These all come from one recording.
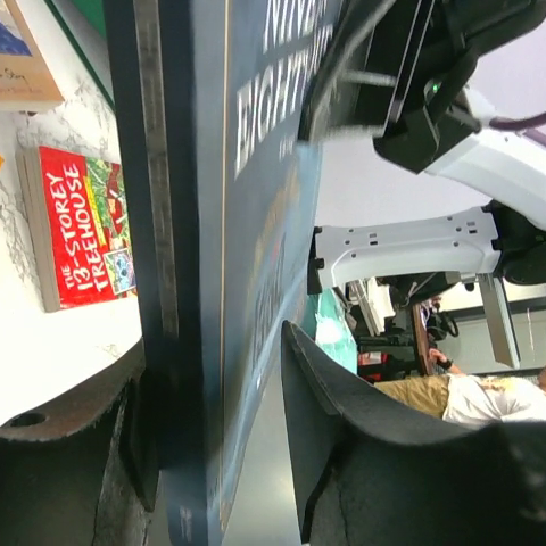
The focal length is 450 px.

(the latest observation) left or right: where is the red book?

Left

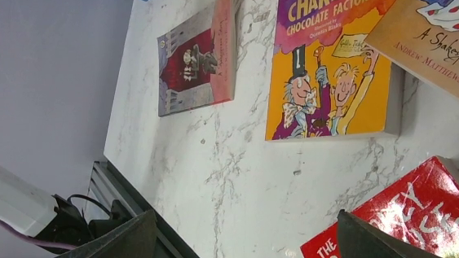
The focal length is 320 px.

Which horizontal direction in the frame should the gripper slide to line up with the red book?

Right

